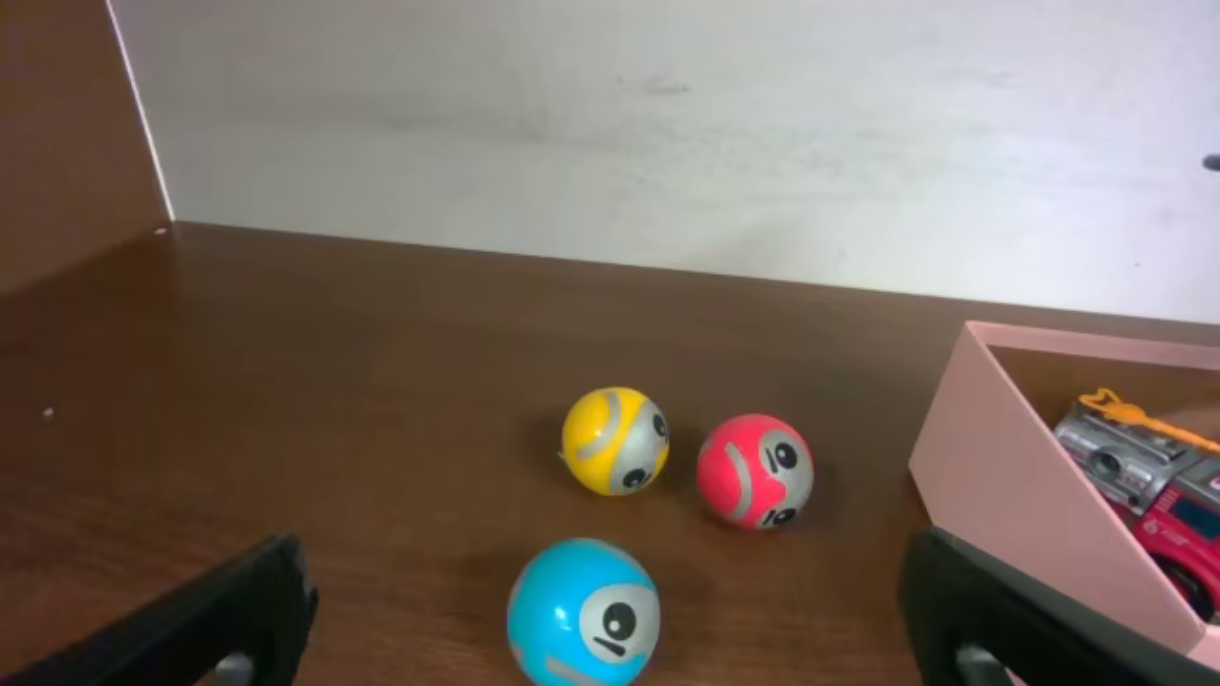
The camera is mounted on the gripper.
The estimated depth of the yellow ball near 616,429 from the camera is 0.321 m.
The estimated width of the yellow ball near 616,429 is 0.056 m.
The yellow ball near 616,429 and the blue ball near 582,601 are 0.112 m apart.
